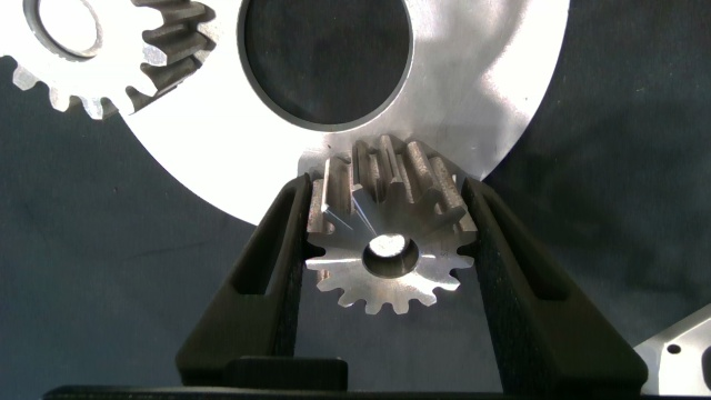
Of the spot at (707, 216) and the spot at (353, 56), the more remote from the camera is the spot at (707, 216).
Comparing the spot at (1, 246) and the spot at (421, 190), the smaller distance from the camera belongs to the spot at (421, 190).
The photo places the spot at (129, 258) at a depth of 15.4 centimeters.
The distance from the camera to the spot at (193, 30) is 9.9 centimeters.
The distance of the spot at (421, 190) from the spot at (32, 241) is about 16.1 centimeters.
